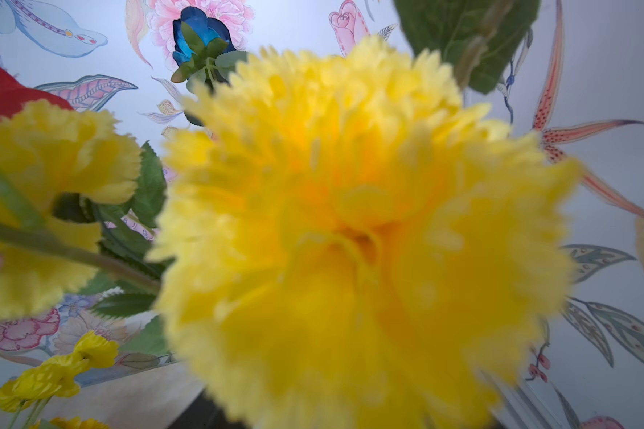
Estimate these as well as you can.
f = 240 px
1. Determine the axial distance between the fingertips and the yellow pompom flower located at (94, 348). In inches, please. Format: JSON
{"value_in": 6.4}
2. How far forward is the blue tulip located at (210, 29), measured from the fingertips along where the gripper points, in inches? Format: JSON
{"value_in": 9.6}
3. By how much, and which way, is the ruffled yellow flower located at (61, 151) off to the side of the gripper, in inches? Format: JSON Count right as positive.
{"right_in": -3.2}
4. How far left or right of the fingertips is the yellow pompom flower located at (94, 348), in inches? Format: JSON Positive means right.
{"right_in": -13.6}
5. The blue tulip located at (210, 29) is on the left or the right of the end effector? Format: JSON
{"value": "left"}
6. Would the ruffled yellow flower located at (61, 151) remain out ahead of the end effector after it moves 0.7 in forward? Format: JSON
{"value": false}
